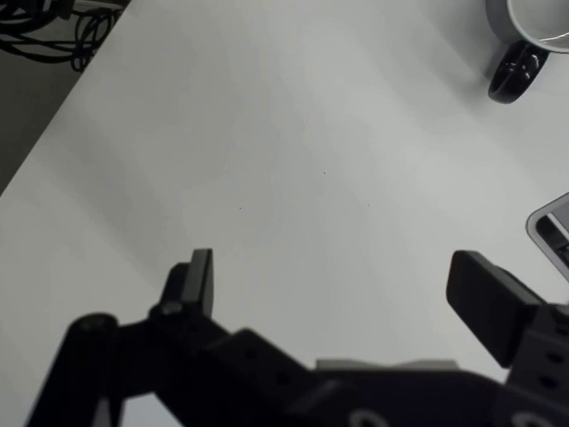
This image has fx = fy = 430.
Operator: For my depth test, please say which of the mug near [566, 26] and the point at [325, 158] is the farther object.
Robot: the point at [325, 158]
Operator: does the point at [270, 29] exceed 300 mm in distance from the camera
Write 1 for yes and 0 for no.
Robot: 1
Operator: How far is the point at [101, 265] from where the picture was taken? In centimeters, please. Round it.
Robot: 61 cm
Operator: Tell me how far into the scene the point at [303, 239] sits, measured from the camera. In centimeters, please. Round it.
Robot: 50 cm
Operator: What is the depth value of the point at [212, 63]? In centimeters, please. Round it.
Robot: 46 cm
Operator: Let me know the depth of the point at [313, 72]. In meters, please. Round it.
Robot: 0.43 m
